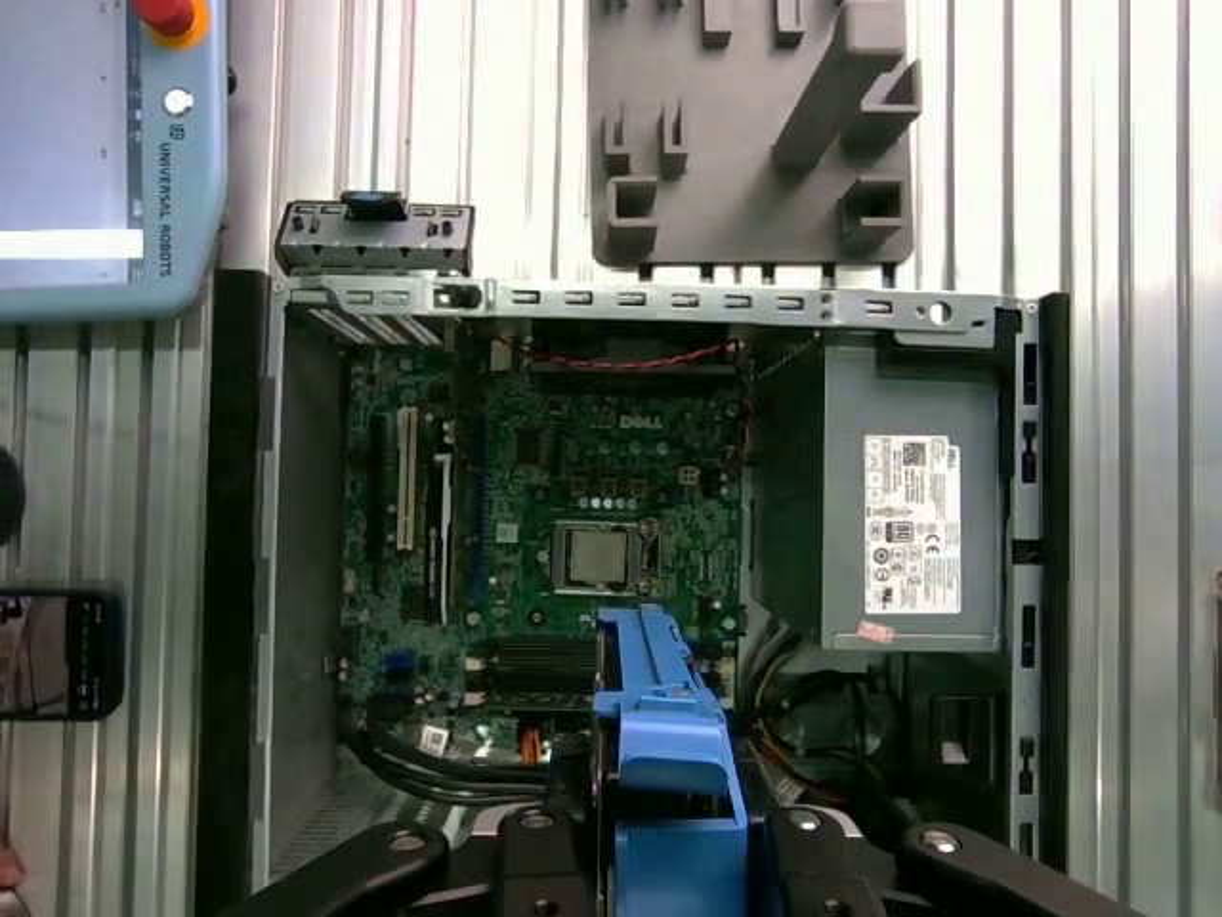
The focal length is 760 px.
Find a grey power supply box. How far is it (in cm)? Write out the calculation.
Pixel: (913, 516)
Edge pixels: (897, 348), (897, 648)
Size in pixels = 648 − 348 = 300 px
Real size ≈ 13.0 cm
Depth = focal length × real size ÷ size in pixels = 760 × 13.0 ÷ 300 = 32.9 cm
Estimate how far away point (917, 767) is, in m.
0.451
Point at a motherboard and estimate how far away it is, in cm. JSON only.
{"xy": [571, 516], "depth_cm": 46.1}
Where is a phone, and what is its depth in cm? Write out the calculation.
Pixel: (60, 654)
Edge pixels: (62, 589), (62, 721)
Size in pixels = 721 − 589 = 132 px
Real size ≈ 8.0 cm
Depth = focal length × real size ÷ size in pixels = 760 × 8.0 ÷ 132 = 46.1 cm
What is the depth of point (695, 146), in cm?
48.1
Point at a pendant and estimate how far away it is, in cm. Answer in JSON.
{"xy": [98, 155], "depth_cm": 44.4}
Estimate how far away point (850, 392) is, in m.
0.329
